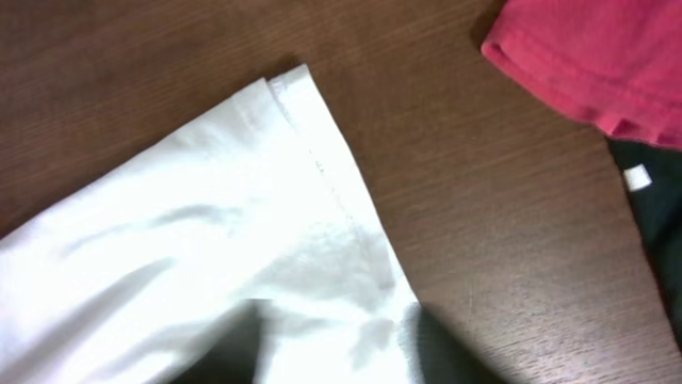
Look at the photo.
Depth to the red garment at (590, 51), please.
A. 6.7 in
B. 3.2 in
C. 29.3 in
D. 14.0 in
Answer: A
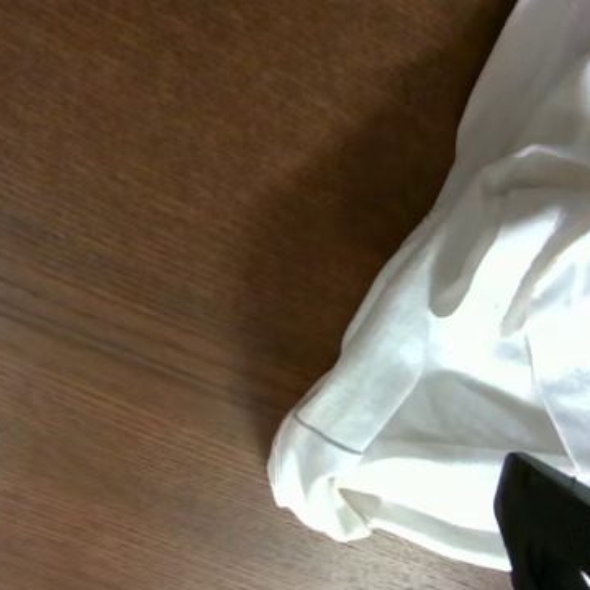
Depth to the cloth at (558, 333), please.
A. 13.6 in
B. 6.6 in
C. 58.0 in
D. 28.1 in
Answer: B
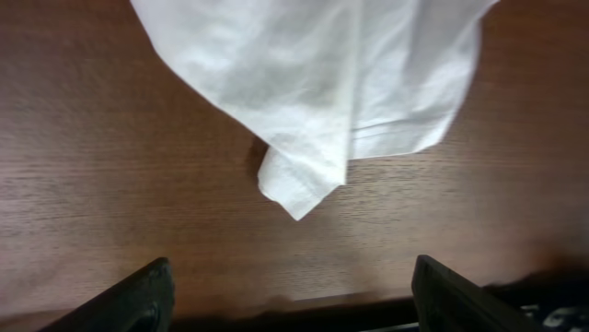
Depth to the cloth at (338, 74), please.
A. 6.5 in
B. 11.0 in
C. 2.3 in
D. 3.9 in
Answer: A
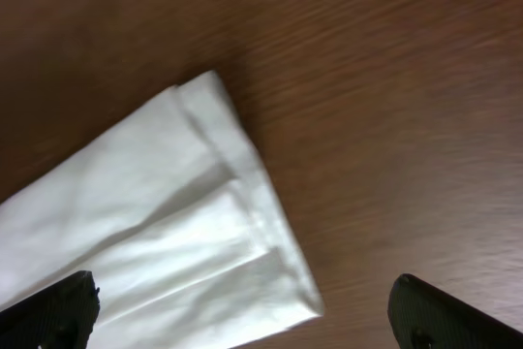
Depth to the cloth at (154, 212), please.
A. 7.8 in
B. 24.0 in
C. 4.4 in
D. 13.6 in
Answer: A
